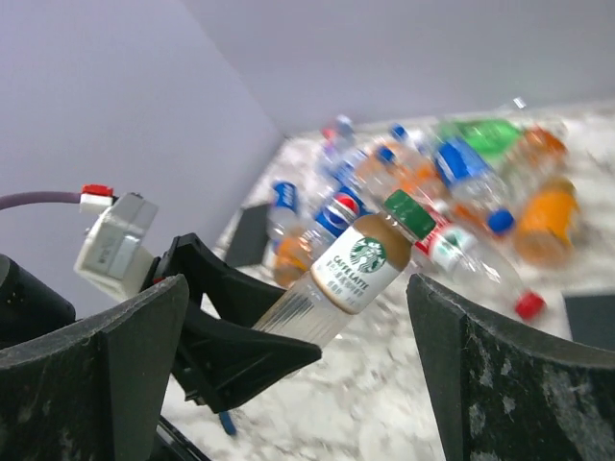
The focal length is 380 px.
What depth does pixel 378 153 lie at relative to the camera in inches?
24.85

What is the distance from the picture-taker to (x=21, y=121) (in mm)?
651

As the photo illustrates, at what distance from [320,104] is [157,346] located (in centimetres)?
87.2

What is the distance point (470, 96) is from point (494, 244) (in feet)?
1.055

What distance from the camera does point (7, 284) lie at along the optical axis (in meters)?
0.218

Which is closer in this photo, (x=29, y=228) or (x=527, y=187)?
(x=527, y=187)

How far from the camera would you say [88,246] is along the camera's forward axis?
217 mm

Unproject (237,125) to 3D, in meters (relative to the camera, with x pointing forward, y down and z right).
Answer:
(0.981, -0.282, -0.190)

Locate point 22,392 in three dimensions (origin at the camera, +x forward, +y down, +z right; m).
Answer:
(0.065, 0.028, -0.050)

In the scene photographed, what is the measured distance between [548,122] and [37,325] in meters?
0.724

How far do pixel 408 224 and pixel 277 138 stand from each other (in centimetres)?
87.3

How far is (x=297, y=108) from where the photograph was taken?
969mm

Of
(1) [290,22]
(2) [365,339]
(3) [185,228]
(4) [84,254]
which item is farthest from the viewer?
(3) [185,228]

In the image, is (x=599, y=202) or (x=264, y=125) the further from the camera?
(x=264, y=125)

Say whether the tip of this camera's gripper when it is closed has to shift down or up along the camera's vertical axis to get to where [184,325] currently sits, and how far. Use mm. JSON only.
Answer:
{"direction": "down", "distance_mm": 37}

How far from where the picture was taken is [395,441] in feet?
1.460

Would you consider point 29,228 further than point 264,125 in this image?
No

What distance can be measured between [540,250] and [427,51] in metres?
0.412

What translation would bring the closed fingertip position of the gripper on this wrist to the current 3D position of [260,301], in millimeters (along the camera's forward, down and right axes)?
(170, 38, -36)

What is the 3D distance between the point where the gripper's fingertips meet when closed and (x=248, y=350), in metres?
0.128

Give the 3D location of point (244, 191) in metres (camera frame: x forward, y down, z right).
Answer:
(1.015, -0.112, -0.178)

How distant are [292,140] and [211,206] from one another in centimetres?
28.3

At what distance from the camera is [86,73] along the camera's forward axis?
2.347ft

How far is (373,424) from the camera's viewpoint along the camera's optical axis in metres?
0.470

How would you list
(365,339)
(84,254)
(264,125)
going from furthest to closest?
(264,125) > (365,339) > (84,254)

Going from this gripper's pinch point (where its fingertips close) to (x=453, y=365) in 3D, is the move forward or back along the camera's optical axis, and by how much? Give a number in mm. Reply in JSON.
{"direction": "back", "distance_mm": 48}

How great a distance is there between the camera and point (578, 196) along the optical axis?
51.0 cm
